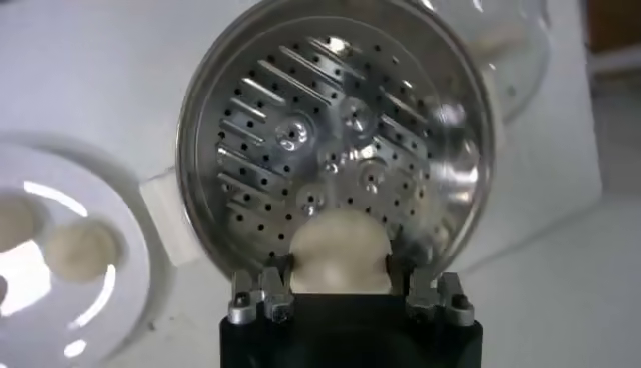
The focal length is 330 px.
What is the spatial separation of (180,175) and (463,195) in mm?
276

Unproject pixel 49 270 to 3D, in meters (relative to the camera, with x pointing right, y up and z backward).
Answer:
(-0.365, -0.113, -0.432)

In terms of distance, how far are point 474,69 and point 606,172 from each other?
70.7 cm

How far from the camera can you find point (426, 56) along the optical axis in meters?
0.342

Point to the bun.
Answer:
(339, 252)

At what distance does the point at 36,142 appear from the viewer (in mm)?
408

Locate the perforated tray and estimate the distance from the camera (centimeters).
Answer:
[331, 150], 35.4 centimeters

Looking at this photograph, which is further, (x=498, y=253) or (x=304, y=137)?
(x=498, y=253)

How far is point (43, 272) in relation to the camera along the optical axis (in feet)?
1.412

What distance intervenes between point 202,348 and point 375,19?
0.509 meters

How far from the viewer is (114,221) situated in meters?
0.434

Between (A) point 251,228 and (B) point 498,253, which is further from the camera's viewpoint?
(B) point 498,253

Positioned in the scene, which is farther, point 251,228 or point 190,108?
point 251,228

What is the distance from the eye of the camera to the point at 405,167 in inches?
14.89

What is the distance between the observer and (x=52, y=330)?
440 millimetres

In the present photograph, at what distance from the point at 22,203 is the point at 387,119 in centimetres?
46.4

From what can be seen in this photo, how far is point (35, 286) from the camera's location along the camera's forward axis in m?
0.431

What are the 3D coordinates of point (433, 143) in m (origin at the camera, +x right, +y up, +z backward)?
(0.126, 0.048, -0.378)

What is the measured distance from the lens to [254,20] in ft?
0.866
